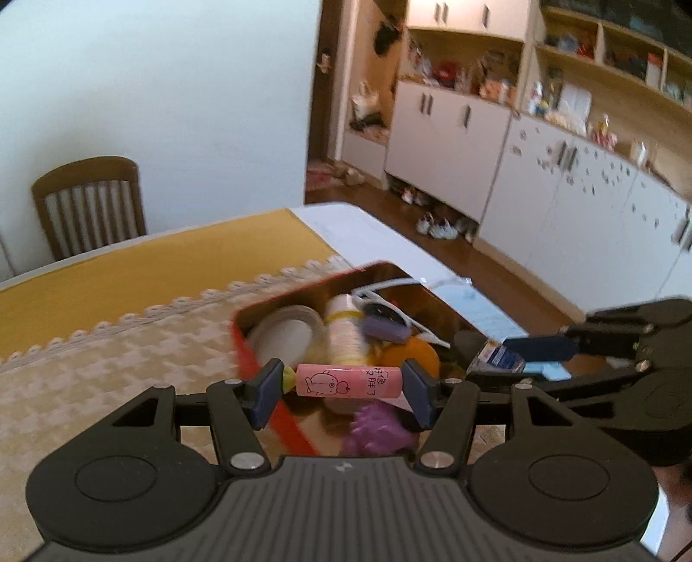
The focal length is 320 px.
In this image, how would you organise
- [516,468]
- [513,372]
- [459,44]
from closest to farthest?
[516,468], [513,372], [459,44]

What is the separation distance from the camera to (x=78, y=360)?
0.255m

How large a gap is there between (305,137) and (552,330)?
1579 mm

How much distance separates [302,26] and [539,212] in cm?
155.2

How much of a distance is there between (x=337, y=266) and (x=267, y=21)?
1.012 metres

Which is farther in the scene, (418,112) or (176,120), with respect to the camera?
(418,112)

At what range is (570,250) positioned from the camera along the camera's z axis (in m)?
1.492

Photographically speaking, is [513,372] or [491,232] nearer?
[513,372]

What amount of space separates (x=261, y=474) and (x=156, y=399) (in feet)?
0.166

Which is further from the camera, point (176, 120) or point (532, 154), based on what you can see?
point (532, 154)

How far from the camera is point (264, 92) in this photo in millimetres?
996

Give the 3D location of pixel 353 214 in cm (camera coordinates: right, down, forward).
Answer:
(1.9, -13.6, 57.5)

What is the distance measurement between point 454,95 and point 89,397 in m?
2.302

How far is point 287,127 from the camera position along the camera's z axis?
3.741 ft

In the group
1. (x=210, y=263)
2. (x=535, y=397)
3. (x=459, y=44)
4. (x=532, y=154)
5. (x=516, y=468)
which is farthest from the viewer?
(x=459, y=44)

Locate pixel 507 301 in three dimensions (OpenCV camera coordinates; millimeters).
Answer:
(921, 66, 1648)

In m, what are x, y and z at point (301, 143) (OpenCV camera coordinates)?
(-0.171, -0.596, 1.220)

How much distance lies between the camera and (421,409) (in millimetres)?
111

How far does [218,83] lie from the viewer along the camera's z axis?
881mm

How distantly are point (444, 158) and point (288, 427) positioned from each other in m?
2.210

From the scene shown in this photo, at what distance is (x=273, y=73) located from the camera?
0.967 meters

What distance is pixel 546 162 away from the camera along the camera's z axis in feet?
4.756

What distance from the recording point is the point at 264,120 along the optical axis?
1.068 metres
